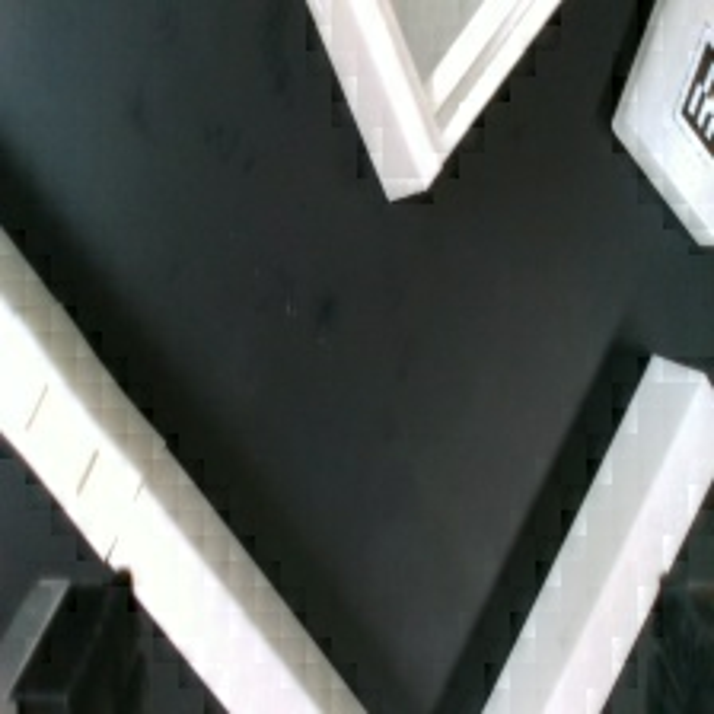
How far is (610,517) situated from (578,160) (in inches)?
3.38

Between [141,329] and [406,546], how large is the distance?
0.119 meters

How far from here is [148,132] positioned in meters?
0.192

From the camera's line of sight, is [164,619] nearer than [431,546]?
Yes

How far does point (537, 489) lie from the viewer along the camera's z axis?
0.224m

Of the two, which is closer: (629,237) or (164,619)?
(164,619)

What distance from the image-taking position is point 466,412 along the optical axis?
0.218m

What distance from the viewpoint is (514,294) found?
0.711ft

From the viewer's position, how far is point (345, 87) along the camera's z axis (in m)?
0.198

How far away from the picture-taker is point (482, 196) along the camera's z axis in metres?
0.212

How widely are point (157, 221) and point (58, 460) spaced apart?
60 mm

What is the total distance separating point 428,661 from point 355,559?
0.141 feet

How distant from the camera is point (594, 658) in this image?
0.657 ft

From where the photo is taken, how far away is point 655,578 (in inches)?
7.91

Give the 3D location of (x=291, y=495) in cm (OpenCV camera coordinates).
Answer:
(-2.9, 3.4, 21.0)

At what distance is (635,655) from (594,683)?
54 millimetres

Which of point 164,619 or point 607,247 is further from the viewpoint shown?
point 607,247

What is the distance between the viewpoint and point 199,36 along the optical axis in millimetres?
192

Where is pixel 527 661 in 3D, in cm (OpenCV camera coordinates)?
(7.1, 7.5, 21.6)

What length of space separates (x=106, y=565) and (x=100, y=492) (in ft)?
0.133

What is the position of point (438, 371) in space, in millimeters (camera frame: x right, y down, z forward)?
(33, 5, 215)
